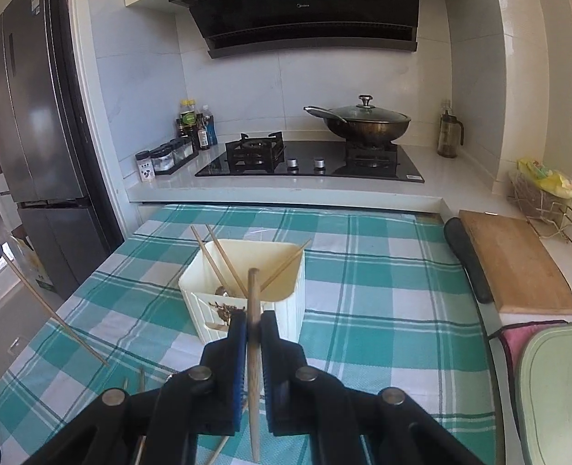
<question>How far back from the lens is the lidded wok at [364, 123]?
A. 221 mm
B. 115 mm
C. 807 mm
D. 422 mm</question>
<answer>C. 807 mm</answer>
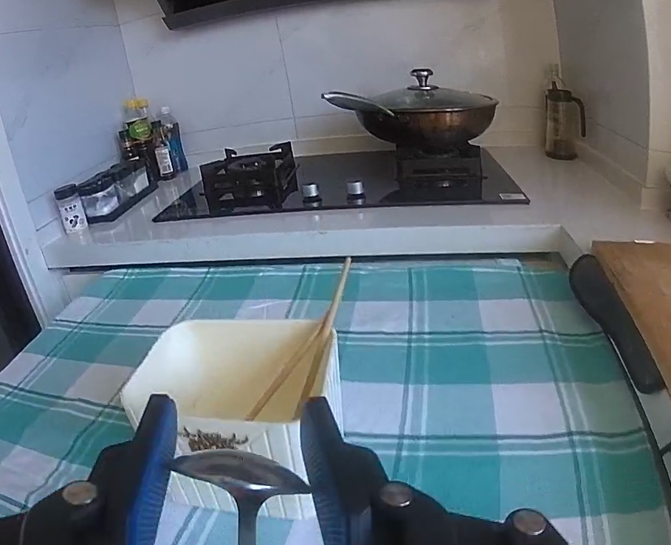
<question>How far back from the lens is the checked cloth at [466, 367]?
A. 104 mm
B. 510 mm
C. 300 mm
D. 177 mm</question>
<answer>B. 510 mm</answer>
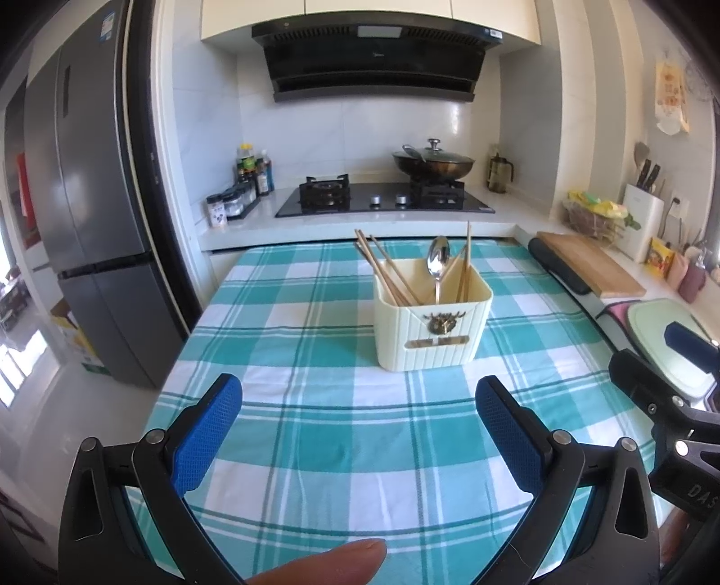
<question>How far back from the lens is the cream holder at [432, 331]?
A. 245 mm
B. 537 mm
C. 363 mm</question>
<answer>C. 363 mm</answer>
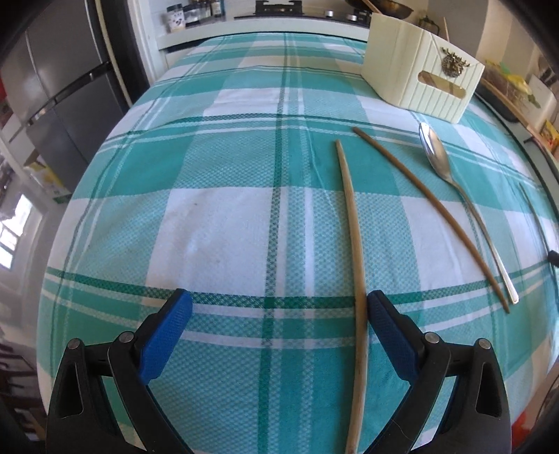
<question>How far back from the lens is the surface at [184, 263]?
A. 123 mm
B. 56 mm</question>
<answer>A. 123 mm</answer>
